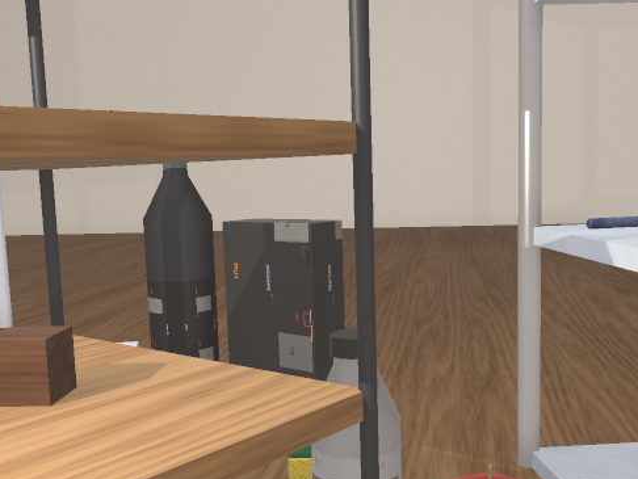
The photo places the block at (28,366) at a depth of forty-two centimetres.
Comparing the box at (284,293) with the point at (221,285), the nearer to the camera is the box at (284,293).
The straight-line distance between the box at (284,293) and the point at (137,402) is fifty-one centimetres.
From where the picture was taken, the point at (464,386) is about one hundred two centimetres away.
The depth of the point at (523,399) is seventy-three centimetres.
